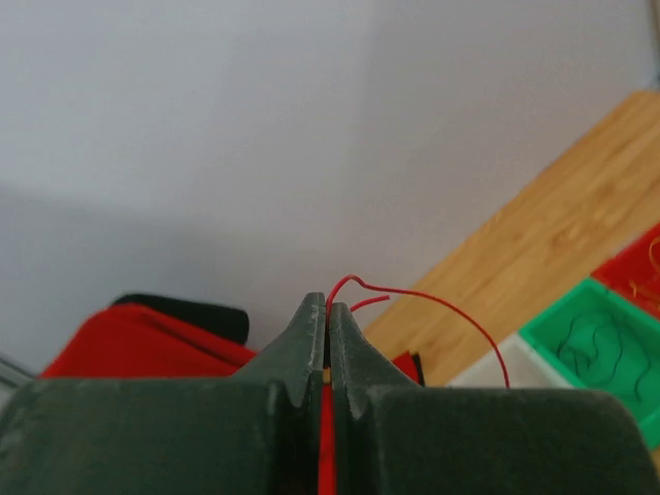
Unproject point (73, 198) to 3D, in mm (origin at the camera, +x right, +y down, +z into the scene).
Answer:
(-337, -64, 584)

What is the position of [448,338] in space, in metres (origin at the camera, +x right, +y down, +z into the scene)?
(0.197, 0.152, 0.739)

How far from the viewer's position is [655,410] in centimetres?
47.1

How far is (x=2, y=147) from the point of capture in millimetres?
532

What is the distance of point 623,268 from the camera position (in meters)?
0.58

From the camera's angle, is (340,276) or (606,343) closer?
(606,343)

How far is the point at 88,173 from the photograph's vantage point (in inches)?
22.76

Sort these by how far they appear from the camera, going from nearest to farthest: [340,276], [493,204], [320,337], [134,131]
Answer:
[320,337] < [134,131] < [340,276] < [493,204]

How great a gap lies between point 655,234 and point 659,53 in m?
0.50

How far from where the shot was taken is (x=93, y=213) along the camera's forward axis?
60.1 centimetres

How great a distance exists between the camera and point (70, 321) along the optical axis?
25.47 inches

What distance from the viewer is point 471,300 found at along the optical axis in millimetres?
762

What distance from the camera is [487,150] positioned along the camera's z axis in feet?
2.63

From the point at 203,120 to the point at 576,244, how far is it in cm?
60.7

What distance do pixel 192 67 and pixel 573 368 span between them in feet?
2.10

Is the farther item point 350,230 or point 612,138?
point 612,138

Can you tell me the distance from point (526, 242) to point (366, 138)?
1.104ft
